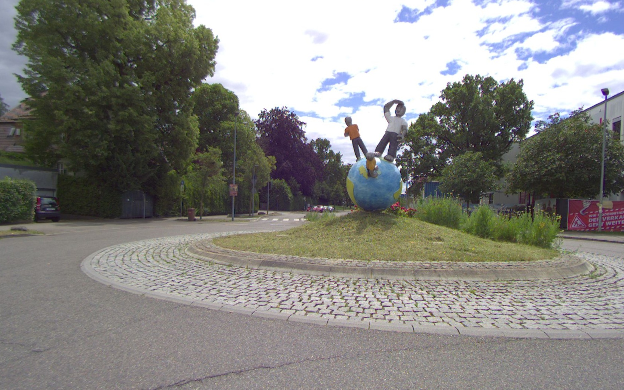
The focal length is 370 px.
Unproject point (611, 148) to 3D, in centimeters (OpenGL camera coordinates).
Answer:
(1856, 274, -2360)

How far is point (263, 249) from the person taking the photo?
8.58 m

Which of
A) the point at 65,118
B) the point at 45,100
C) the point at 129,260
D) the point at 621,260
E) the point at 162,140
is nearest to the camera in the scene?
the point at 129,260

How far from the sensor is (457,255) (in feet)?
25.0

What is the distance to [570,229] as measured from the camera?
877 inches

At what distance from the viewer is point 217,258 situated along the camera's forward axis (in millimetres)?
8214

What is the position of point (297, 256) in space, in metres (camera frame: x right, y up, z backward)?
(-0.32, -1.24, -7.61)

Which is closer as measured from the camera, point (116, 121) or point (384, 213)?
point (384, 213)

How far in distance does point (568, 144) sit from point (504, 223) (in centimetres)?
1652

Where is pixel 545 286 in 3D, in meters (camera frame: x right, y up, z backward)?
(3.97, -1.50, -6.39)

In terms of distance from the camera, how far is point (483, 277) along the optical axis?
672cm

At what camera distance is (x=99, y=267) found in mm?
7271

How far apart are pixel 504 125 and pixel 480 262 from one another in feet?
150

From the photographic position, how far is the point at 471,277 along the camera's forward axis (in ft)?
22.0

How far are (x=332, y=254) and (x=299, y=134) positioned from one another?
73.2 meters

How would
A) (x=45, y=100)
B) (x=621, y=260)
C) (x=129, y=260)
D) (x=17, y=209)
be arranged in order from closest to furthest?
(x=129, y=260) < (x=621, y=260) < (x=17, y=209) < (x=45, y=100)

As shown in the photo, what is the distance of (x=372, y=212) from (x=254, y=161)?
2838 cm

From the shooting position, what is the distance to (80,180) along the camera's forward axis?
25562 millimetres

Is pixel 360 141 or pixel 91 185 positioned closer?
pixel 360 141

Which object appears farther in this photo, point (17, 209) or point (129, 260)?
point (17, 209)

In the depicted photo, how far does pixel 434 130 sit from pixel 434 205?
113ft

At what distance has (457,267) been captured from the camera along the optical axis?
689 cm

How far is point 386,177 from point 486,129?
3435 cm
